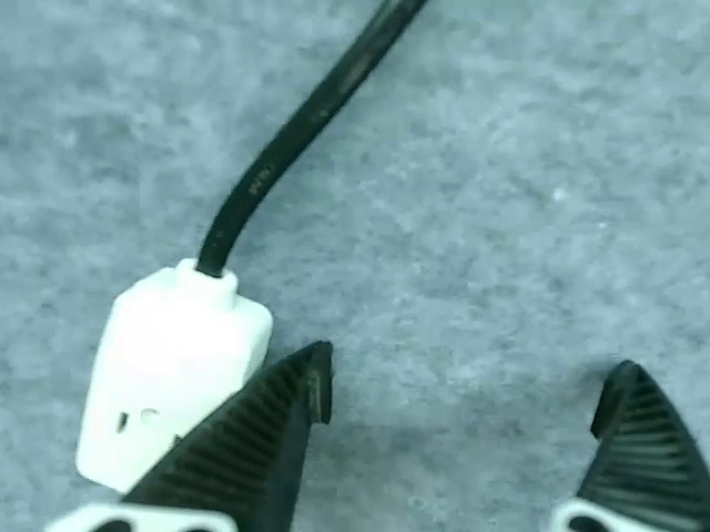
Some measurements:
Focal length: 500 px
**Question:** How far from the camera would you say the white socket block @ (168,378) is, in inches?
**Answer:** The depth is 4.0 inches.

**Question:** Would you say the spot at pixel (563,161) or the spot at pixel (564,368) is farther from the camera?
**Answer:** It would be the spot at pixel (564,368).

**Question:** Estimate depth: the spot at pixel (50,172). [inches]
**Answer:** It's 4.2 inches away.

**Question:** Depth to the spot at pixel (513,425), please. [inches]
**Answer:** Roughly 5.2 inches.

**Question:** what is distance of the spot at pixel (198,218) to the camera
[inches]
**Answer:** The camera is 4.3 inches from the spot at pixel (198,218).

**Question:** How distant is the spot at pixel (50,172) from the white socket block @ (168,378), in inches?
**Answer:** Estimated: 2.0 inches.

**Question:** How far is the spot at pixel (314,309) from me, looking through this camera, in inches?
**Answer:** 4.7 inches or so.

**Question:** Depth of the spot at pixel (276,315) from the viewer, in inches?
**Answer:** Around 4.7 inches.

